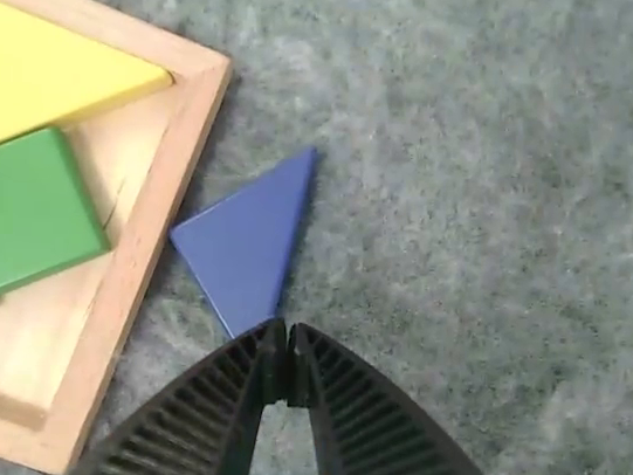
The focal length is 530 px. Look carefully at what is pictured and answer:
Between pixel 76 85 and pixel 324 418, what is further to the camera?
pixel 76 85

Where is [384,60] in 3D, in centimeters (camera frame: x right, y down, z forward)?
(2.1, -5.4, 16.5)

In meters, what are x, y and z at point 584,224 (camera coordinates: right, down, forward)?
(0.083, -0.004, 0.168)

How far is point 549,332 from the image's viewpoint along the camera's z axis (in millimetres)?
164

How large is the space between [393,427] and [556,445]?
0.310 feet

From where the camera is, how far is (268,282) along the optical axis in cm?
15.0

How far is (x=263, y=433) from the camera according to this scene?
15.4 cm

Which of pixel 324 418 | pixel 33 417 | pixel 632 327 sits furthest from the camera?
pixel 632 327

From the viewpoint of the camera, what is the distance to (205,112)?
14.9 centimetres

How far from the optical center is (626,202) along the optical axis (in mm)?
169

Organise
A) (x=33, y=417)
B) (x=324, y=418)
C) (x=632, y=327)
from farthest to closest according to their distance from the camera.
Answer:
(x=632, y=327) → (x=33, y=417) → (x=324, y=418)

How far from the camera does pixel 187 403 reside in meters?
0.098

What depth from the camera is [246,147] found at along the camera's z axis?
0.522ft

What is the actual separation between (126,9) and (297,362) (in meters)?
0.116

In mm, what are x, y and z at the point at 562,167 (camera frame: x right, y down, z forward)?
(77, -22, 169)

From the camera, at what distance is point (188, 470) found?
0.082m

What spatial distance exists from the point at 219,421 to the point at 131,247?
0.222 ft

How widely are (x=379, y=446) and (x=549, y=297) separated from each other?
99mm

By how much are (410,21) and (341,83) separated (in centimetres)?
2.9

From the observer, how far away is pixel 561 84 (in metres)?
0.170

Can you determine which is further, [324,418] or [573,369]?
[573,369]

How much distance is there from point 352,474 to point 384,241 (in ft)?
0.287

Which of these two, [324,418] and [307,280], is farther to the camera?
[307,280]
